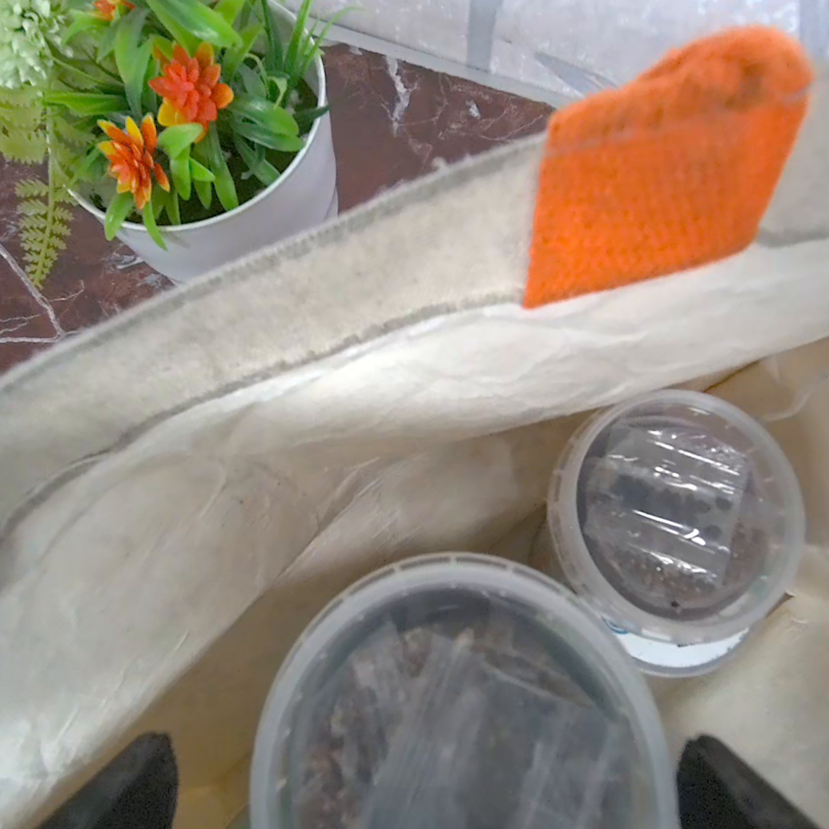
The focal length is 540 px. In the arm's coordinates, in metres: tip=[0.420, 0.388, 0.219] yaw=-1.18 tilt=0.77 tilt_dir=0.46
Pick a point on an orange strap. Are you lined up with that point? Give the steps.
Orange strap: at (665, 154)
Spot straight below the gripper: (424, 758)
Error right in the image ≈ 0.036 m
Error up in the image ≈ 0.079 m
Image right, in the arm's axes = (cos(yaw), sin(yaw)) = (cos(-1.18), sin(-1.18)) = (0.381, -0.925)
Image up, in the arm's axes = (-sin(yaw), cos(yaw)) = (0.925, 0.381)
Move = error right · image right + error up · image up = 0.036 · (0.381, -0.925) + 0.079 · (0.925, 0.381) = (0.087, -0.003) m
Target = tip + move = (0.420, 0.388) + (0.087, -0.003) = (0.507, 0.385) m
Length of the move = √(0.087² + (-0.003)²) = 0.087 m
Lined up (within 0.02 m)? 0.087 ≥ 0.02, so no
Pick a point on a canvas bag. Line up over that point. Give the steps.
Canvas bag: at (323, 415)
Spot straight below the gripper: (424, 758)
Error right in the image ≈ -0.022 m
Error up in the image ≈ 0.061 m
Image right, in the arm's axes = (cos(yaw), sin(yaw)) = (cos(-1.18), sin(-1.18)) = (0.381, -0.925)
Image up, in the arm's axes = (-sin(yaw), cos(yaw)) = (0.925, 0.381)
Move = error right · image right + error up · image up = -0.022 · (0.381, -0.925) + 0.061 · (0.925, 0.381) = (0.048, 0.044) m
Target = tip + move = (0.420, 0.388) + (0.048, 0.044) = (0.468, 0.432) m
Length of the move = √(0.048² + 0.044²) = 0.065 m
Lined up already (within 0.02 m)? 0.065 ≥ 0.02, so no
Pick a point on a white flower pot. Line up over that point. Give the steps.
White flower pot: at (296, 204)
Spot straight below the gripper: (424, 758)
Error right in the image ≈ -0.068 m
Error up in the image ≈ 0.199 m
Image right, in the arm's axes = (cos(yaw), sin(yaw)) = (cos(-1.18), sin(-1.18)) = (0.381, -0.925)
Image up, in the arm's axes = (-sin(yaw), cos(yaw)) = (0.925, 0.381)
Move = error right · image right + error up · image up = -0.068 · (0.381, -0.925) + 0.199 · (0.925, 0.381) = (0.158, 0.139) m
Target = tip + move = (0.420, 0.388) + (0.158, 0.139) = (0.578, 0.527) m
Length of the move = √(0.158² + 0.139²) = 0.210 m
Lined up already (within 0.02 m)? 0.210 ≥ 0.02, so no
